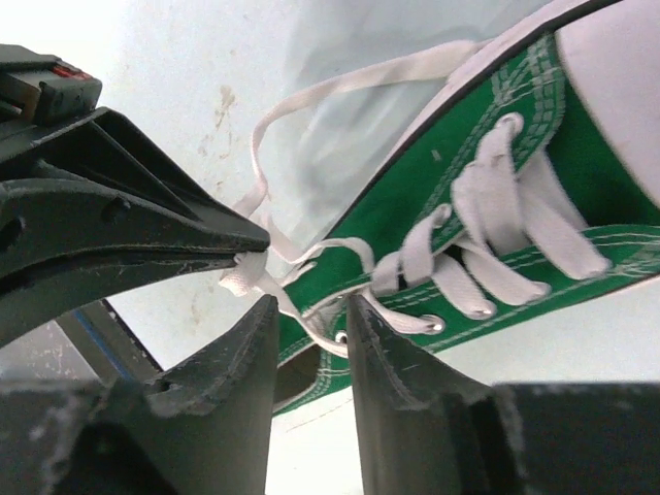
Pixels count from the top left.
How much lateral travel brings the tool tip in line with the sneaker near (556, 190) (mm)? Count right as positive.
+71

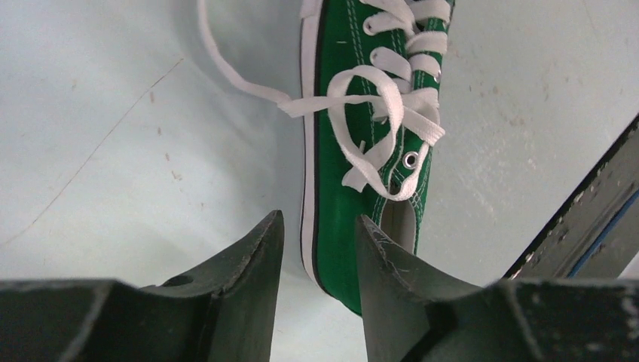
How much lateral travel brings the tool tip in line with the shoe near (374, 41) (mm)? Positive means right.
+31

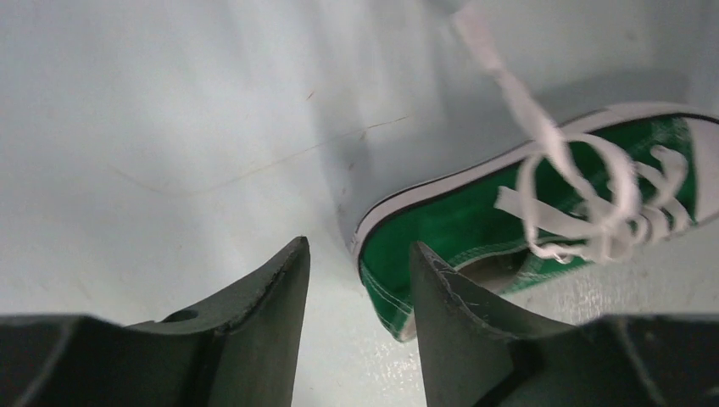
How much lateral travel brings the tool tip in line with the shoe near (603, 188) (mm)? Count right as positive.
+137

